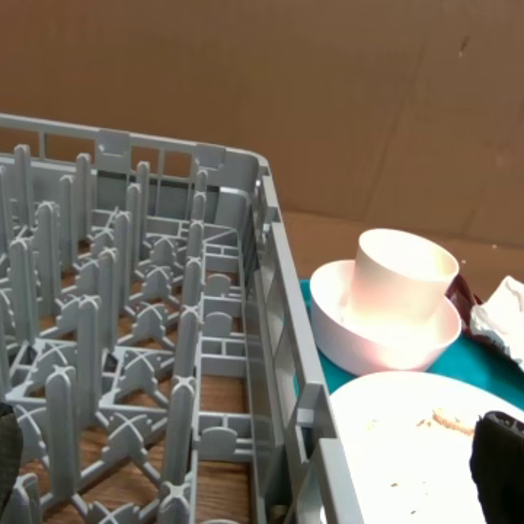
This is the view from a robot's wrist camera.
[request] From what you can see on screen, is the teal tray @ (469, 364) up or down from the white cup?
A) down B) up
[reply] A
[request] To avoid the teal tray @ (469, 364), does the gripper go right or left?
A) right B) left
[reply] B
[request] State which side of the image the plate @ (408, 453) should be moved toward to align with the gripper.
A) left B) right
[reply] A
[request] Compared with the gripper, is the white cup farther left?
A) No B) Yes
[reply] A
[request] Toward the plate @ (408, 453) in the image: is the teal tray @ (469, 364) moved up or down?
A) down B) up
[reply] A
